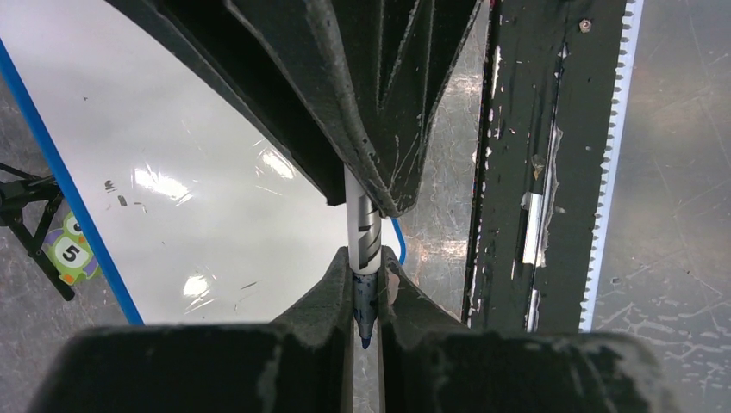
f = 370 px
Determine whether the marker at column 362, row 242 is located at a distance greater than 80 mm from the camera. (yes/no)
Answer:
Yes.
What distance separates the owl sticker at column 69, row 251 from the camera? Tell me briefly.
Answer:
342 mm or so.
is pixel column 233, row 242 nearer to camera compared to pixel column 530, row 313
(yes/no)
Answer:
Yes.
